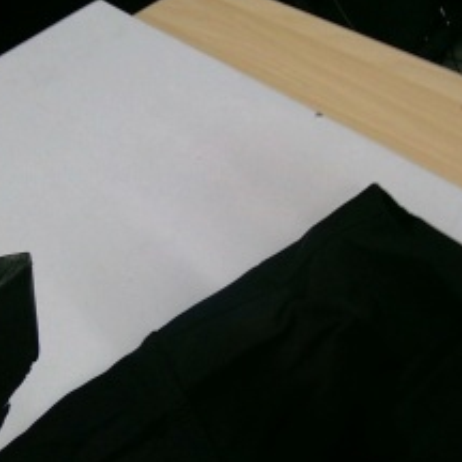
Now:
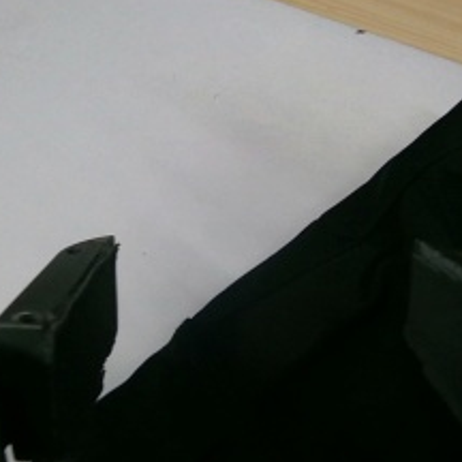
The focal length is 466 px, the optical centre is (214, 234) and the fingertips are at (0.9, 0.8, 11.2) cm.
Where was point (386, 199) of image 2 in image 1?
[302, 257]
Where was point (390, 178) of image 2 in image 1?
[308, 242]
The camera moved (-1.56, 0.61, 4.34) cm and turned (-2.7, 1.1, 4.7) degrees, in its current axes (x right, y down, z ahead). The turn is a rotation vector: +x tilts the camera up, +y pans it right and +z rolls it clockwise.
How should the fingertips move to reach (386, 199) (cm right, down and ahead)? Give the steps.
Same point in image 1: (302, 257)
Lens distortion: small
With the camera's turn undone = (302, 257) rotated by (2.7, -1.1, -4.7) degrees = (293, 228)
Disparity in x = 293 - 386 = -93 px
Pixels from centre = 293 - 214 = 79 px
Depth = (focal length * move right - pixels from centre * move ahead) / disparity = (466 * (-1.56) - 79 * 4.34) / (-93) = (-726.96 - 342.86) / (-93) = -1069.82 / (-93) = 11.5 cm
Right of the camera = (x - centre x) * depth / focal length = (386 - 214) * 11.5 / 466 = 4.2 cm
Down from the camera = (y - centre y) * depth / focal length = (199 - 234) * 11.5 / 466 = -0.9 cm
Offset = (right, down, depth) - fingertips = (4.2, -0.9, 11.5) - (0.9, 0.8, 11.2) = (3.3, -1.7, 0.3) cm
Between the fingers? maybe
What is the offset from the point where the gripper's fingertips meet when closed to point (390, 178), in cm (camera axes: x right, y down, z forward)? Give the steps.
Same point in image 1: (308, 242)
Lens distortion: small
With the camera's turn undone = (308, 242) rotated by (2.7, -1.1, -4.7) degrees = (298, 213)
Disparity in x = 298 - 390 = -92 px
Pixels from centre = 298 - 214 = 84 px
Depth = (focal length * move right - pixels from centre * move ahead) / disparity = (466 * (-1.56) - 84 * 4.34) / (-92) = (-726.96 - 364.56) / (-92) = -1091.52 / (-92) = 11.9 cm
Right of the camera = (x - centre x) * depth / focal length = (390 - 214) * 11.9 / 466 = 4.5 cm
Down from the camera = (y - centre y) * depth / focal length = (178 - 234) * 11.9 / 466 = -1.4 cm
Offset = (right, down, depth) - fingertips = (4.5, -1.4, 11.9) - (0.9, 0.8, 11.2) = (3.6, -2.2, 0.7) cm
Between the fingers? no
